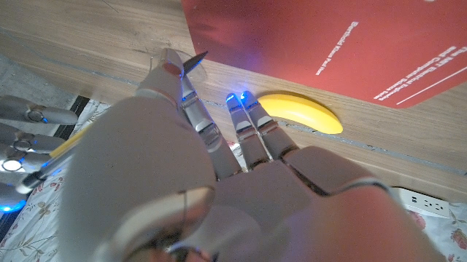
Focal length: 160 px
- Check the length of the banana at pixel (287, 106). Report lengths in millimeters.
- Somewhere around 140 mm.
